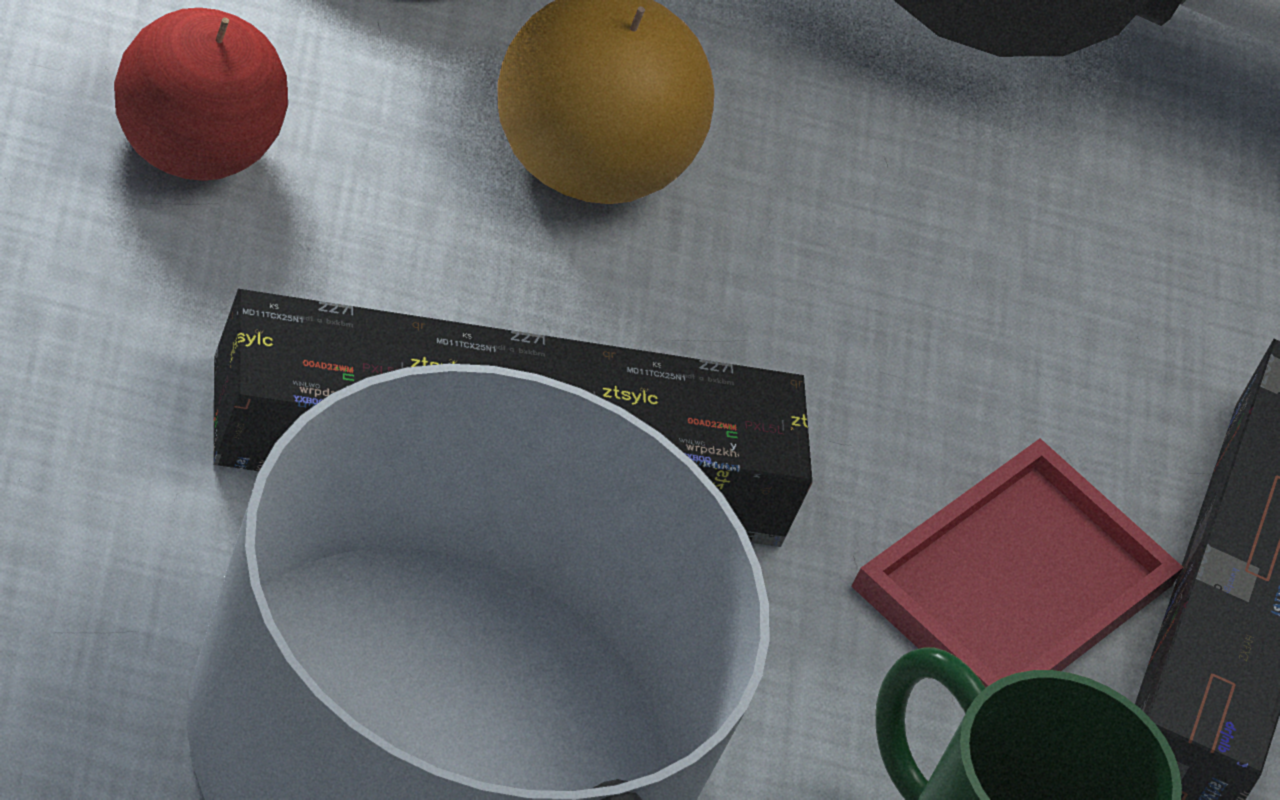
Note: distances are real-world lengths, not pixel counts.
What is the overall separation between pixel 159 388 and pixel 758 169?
10.37 inches

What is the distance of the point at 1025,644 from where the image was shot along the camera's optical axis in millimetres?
1904

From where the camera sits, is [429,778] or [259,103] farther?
[259,103]

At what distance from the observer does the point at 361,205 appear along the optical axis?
6.400 ft

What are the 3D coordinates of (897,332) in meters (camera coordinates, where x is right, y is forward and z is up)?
(0.092, 1.985, 0.024)

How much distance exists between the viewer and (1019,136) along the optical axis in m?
2.066

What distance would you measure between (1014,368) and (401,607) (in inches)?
10.81

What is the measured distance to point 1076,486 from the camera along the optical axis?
1.947m

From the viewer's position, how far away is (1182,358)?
79.40 inches

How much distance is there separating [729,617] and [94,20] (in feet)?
1.164

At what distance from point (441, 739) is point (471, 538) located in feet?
0.258

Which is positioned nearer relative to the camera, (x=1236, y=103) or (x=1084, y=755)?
(x=1084, y=755)

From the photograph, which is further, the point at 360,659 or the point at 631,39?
the point at 631,39

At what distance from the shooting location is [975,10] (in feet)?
6.614

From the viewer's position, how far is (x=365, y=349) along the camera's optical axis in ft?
6.094

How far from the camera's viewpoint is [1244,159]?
2092 millimetres

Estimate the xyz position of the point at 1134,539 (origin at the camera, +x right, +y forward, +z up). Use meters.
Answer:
(0.173, 1.939, -0.049)
